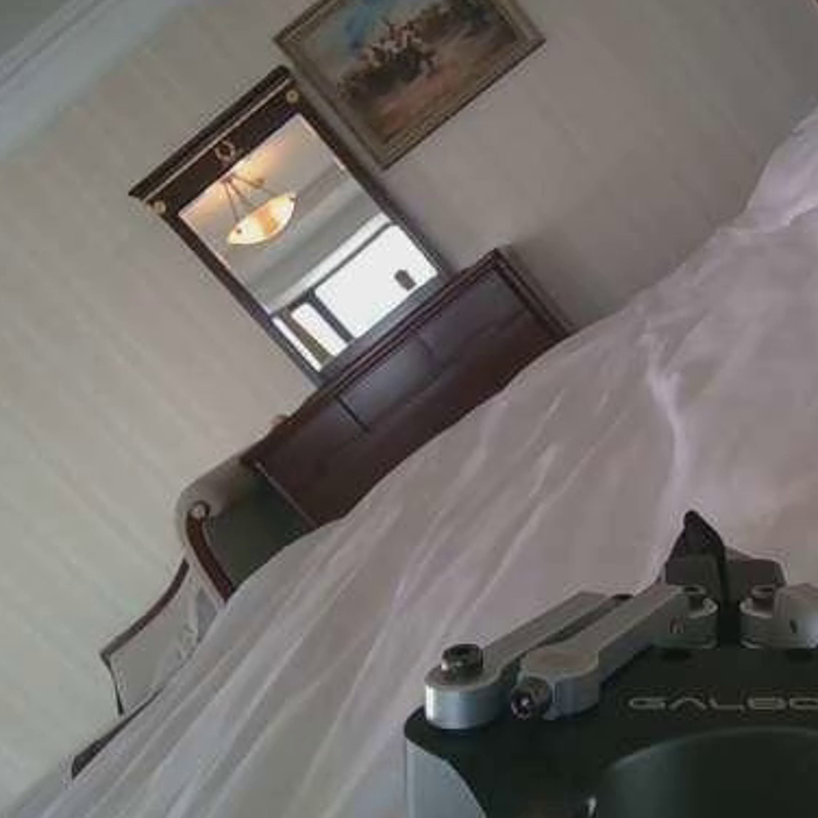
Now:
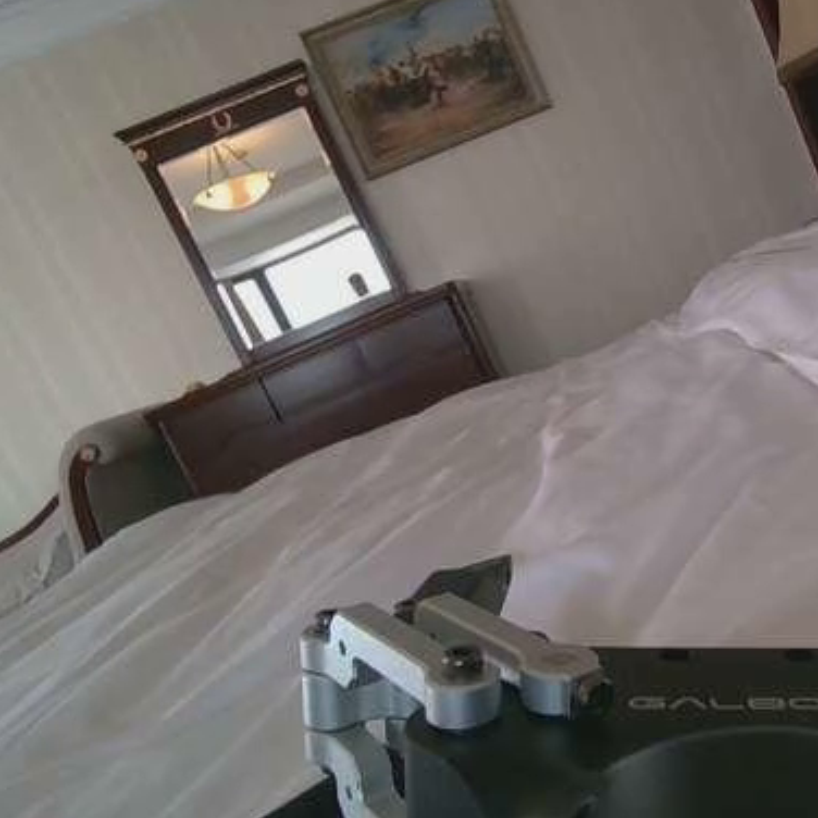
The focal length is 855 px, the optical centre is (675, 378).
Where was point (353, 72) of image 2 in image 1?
[337, 63]
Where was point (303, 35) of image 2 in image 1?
[277, 39]
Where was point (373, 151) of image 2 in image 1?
[379, 138]
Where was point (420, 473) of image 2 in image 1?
[525, 457]
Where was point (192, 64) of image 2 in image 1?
[180, 101]
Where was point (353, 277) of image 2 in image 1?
[398, 274]
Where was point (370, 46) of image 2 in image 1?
[347, 30]
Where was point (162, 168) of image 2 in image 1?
[184, 215]
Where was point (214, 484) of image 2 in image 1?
[324, 510]
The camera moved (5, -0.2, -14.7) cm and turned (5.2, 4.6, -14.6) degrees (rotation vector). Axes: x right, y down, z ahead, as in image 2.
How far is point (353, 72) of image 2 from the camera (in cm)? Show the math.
In image 1: (337, 63)
Lens distortion: small
Without the rotation = (337, 63) rotated by (-5.2, -4.6, 14.6) degrees = (350, 57)
Shift in y = 57 − 72 = -15 px
Pixels from centre = 57 − 378 = -321 px
Depth = (focal length × move down − pixels from centre × move ahead) ÷ shift = (855 × (-0.2) − (-321) × (-14.7)) ÷ (-15) = (-171 − 4718.7) ÷ (-15) = -4889.7 ÷ (-15) = 326.0 cm
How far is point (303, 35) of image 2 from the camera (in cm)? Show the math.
In image 1: (277, 39)
Lens distortion: small
Without the rotation = (277, 39) rotated by (-5.2, -4.6, 14.6) degrees = (298, 18)
Shift in y = 18 − 35 = -17 px
Pixels from centre = 18 − 378 = -360 px
Depth = (focal length × move down − pixels from centre × move ahead) ÷ shift = (855 × (-0.2) − (-360) × (-14.7)) ÷ (-17) = (-171 − 5292) ÷ (-17) = -5463 ÷ (-17) = 321.4 cm
